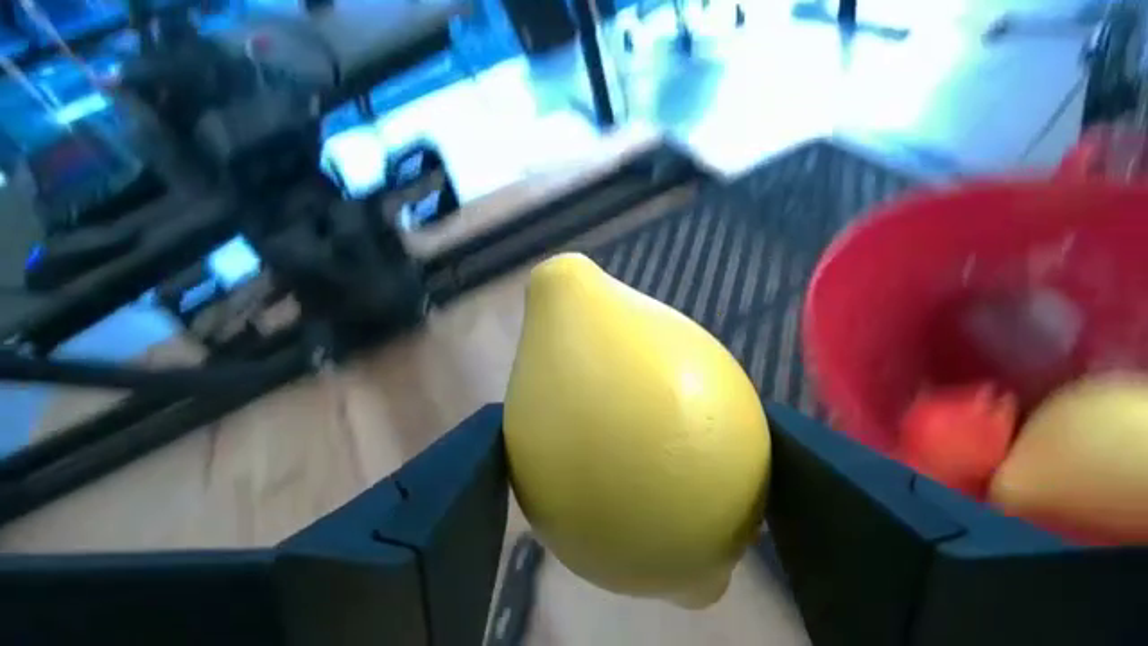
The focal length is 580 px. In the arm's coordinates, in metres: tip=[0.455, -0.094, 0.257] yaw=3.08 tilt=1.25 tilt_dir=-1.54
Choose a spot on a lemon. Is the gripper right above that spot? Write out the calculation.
Lemon: pixel (632, 447)
Where the gripper would land: (642, 423)
Gap right in the picture ≈ 0.001 m
Gap up in the picture ≈ -0.020 m
Picture right, in the arm's axes = (cos(yaw), sin(yaw)) = (cos(3.08), sin(3.08)) = (-0.998, 0.062)
Picture up, in the arm's axes = (-sin(yaw), cos(yaw)) = (-0.062, -0.998)
Move = gap right · picture right + gap up · picture up = 0.001 · (-0.998, 0.062) + (-0.020) · (-0.062, -0.998) = (0.000, 0.020) m
Goal = tip + move = (0.455, -0.094) + (0.000, 0.020) = (0.455, -0.074) m
Length of the move = √(0.000² + 0.020²) = 0.02000 m
Lined up (within 0.02 m)? 0.02000 ≥ 0.02, so no
